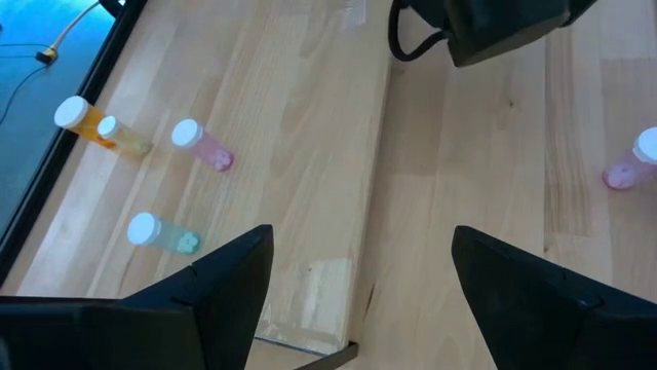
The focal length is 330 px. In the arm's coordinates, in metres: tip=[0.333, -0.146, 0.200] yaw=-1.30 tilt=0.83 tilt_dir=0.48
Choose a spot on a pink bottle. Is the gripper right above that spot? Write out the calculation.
Pink bottle: at (190, 138)
Where the gripper would land: (397, 311)
Offset right in the image ≈ -0.161 m
Offset up in the image ≈ 0.138 m
Image right, in the arm's axes = (cos(yaw), sin(yaw)) = (cos(-1.30), sin(-1.30)) = (0.267, -0.964)
Image up, in the arm's axes = (-sin(yaw), cos(yaw)) = (0.964, 0.267)
Move = offset right × image right + offset up × image up = -0.161 × (0.267, -0.964) + 0.138 × (0.964, 0.267) = (0.090, 0.192) m
New position = tip + move = (0.333, -0.146) + (0.090, 0.192) = (0.423, 0.046) m
Distance to move = √(0.090² + 0.192²) = 0.212 m
Lined up (within 0.02 m)? 0.212 ≥ 0.02, so no
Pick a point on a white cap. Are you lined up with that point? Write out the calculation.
White cap: at (145, 227)
Where the gripper would land: (397, 311)
Offset right in the image ≈ -0.191 m
Offset up in the image ≈ 0.060 m
Image right, in the arm's axes = (cos(yaw), sin(yaw)) = (cos(-1.30), sin(-1.30)) = (0.267, -0.964)
Image up, in the arm's axes = (-sin(yaw), cos(yaw)) = (0.964, 0.267)
Move = offset right × image right + offset up × image up = -0.191 × (0.267, -0.964) + 0.060 × (0.964, 0.267) = (0.007, 0.200) m
New position = tip + move = (0.333, -0.146) + (0.007, 0.200) = (0.340, 0.054) m
Distance to move = √(0.007² + 0.200²) = 0.200 m
Lined up (within 0.02 m)? 0.200 ≥ 0.02, so no
